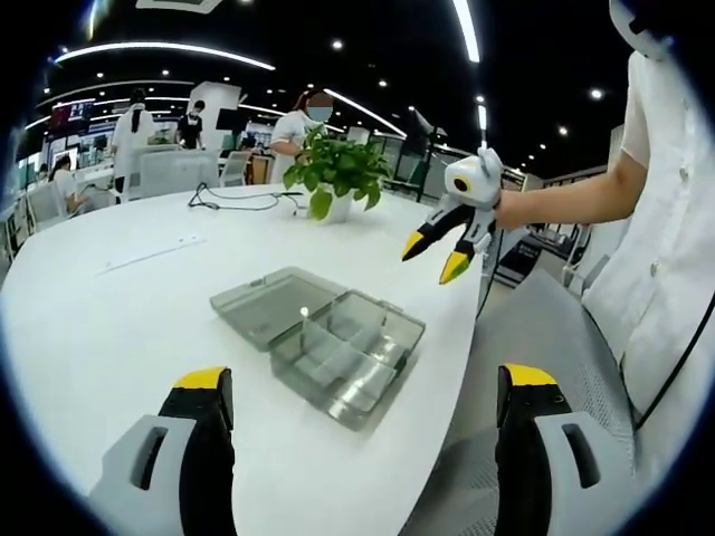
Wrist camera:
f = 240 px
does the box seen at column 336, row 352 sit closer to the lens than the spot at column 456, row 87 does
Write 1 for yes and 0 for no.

1

